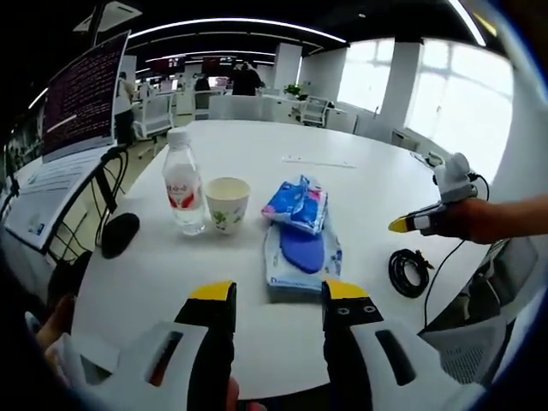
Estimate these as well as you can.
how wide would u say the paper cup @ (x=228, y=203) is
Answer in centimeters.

About 5.9cm.

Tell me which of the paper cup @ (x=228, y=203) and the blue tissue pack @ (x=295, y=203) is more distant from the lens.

The blue tissue pack.

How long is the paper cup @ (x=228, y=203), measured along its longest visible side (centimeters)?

About 9.2cm.

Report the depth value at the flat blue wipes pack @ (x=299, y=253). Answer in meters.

About 0.275m.

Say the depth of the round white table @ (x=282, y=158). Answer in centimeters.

About 59.8cm.

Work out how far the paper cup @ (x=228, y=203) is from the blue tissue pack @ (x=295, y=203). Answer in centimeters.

About 13.6cm.

